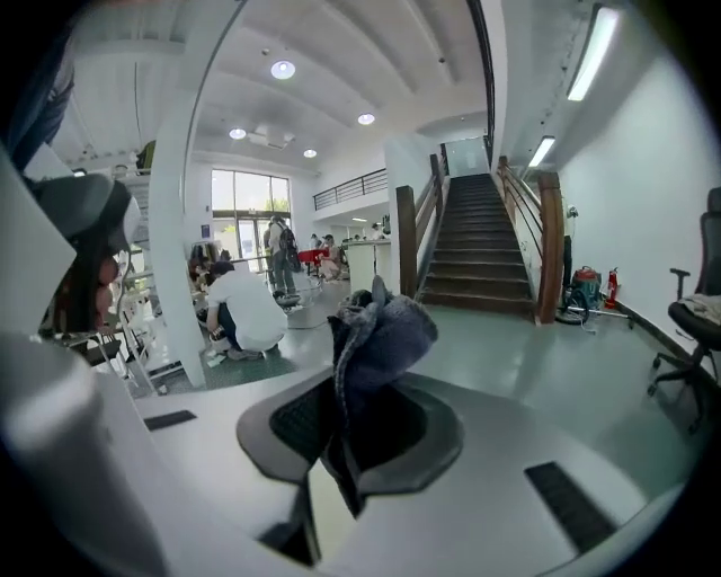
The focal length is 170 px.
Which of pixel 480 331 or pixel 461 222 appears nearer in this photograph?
pixel 480 331

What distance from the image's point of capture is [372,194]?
623.0cm

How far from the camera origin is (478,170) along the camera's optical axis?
506.4cm

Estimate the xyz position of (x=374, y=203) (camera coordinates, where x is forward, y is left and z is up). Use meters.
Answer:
(6.263, -0.622, 3.155)

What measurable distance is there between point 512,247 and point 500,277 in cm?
63.3

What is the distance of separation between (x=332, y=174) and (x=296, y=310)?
7.449 meters

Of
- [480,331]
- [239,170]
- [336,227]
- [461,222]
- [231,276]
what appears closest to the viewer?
[231,276]

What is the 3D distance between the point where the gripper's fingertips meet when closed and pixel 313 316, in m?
1.828

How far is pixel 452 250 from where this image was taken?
2220mm

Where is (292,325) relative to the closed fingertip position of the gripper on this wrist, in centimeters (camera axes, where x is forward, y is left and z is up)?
(152.2, 66.0, -35.9)

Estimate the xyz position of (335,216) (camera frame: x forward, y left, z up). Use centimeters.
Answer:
(778.4, 112.0, 321.8)

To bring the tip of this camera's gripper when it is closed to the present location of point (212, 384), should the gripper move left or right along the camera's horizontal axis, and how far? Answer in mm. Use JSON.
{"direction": "left", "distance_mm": 875}

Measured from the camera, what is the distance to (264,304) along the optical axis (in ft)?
3.394

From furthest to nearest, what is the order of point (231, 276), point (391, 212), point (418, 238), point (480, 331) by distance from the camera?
1. point (418, 238)
2. point (391, 212)
3. point (480, 331)
4. point (231, 276)

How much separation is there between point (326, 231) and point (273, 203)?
9.960 feet

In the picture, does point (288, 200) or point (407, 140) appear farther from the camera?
point (288, 200)

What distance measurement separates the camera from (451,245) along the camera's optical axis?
232.5cm

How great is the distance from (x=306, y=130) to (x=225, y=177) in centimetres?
372.9

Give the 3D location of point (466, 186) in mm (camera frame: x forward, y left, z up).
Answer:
(3630, -2810, 2538)

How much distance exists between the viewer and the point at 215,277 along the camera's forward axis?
40.10 inches

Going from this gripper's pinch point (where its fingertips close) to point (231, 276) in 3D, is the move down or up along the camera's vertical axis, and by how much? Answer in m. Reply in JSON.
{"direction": "up", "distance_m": 0.105}

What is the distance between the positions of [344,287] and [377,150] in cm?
586.3

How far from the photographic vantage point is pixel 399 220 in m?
1.708

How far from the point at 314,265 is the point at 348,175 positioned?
16.076ft

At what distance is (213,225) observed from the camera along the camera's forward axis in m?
5.086

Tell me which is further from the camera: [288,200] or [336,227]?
[336,227]

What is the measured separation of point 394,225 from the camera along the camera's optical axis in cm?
176.8
